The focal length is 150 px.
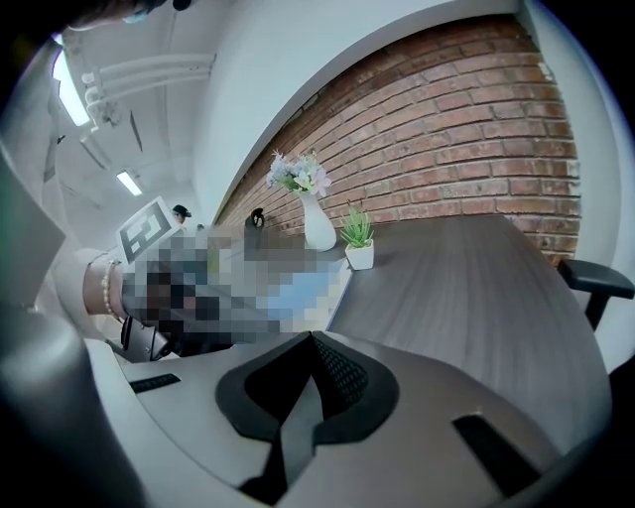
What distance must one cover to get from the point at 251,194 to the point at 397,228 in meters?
1.384

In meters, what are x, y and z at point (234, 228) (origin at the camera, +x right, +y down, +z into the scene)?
(-1.279, -0.457, 2.189)

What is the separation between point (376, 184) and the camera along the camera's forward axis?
0.561 m

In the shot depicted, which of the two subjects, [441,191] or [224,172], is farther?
[224,172]

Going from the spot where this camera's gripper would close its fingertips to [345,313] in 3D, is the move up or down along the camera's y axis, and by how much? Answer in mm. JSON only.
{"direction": "down", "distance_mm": 23}

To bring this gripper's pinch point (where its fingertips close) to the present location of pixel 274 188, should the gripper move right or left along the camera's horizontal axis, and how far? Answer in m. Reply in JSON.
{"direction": "left", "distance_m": 0.307}

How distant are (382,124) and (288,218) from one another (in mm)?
840

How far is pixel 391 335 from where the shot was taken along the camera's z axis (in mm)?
137

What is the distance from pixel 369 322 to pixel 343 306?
5.1 cm

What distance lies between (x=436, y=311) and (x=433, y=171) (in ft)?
1.681

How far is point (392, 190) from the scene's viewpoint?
0.526 metres

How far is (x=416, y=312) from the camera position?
151 millimetres

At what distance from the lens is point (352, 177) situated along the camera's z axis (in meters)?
0.621

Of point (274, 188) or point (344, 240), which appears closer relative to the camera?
point (344, 240)

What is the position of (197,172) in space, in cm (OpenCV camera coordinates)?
(-227.9, -166.0, 223.4)

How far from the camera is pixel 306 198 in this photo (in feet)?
1.493

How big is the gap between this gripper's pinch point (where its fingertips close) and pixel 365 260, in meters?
0.202

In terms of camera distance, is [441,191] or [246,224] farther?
[246,224]

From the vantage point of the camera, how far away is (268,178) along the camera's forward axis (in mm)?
409

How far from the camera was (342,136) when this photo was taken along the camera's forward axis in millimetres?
555

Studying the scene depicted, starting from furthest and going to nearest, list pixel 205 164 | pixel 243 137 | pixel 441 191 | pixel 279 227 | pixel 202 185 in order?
pixel 202 185, pixel 205 164, pixel 279 227, pixel 243 137, pixel 441 191

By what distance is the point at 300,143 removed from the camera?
2.364ft

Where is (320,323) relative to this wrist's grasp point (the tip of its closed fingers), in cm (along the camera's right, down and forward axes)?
(1.4, 3.4, 8.1)

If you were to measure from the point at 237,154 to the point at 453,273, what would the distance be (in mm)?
1424

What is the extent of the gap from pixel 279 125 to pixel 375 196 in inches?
26.52

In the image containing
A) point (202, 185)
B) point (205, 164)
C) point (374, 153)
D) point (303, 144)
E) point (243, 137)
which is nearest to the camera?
point (374, 153)

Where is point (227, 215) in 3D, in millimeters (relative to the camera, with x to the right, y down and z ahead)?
(-1447, -689, 2224)
